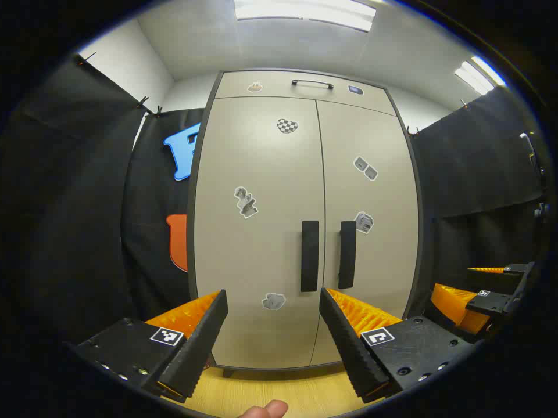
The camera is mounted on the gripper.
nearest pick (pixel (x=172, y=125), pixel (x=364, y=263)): pixel (x=364, y=263)
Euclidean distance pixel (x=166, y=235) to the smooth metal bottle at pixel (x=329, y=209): no smooth metal bottle visible
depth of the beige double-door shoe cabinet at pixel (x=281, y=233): 17.7 inches
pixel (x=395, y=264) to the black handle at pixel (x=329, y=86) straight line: 27.1 inches
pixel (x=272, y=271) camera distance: 17.1 inches
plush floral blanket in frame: no
